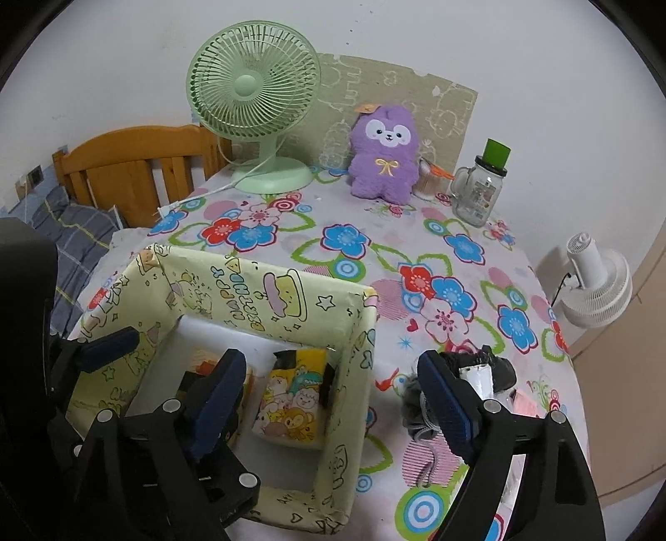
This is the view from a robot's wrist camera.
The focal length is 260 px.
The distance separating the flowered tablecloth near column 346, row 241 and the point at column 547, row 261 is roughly 766 mm.
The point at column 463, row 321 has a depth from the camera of 291 mm.
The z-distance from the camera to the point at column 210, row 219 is 382 mm.
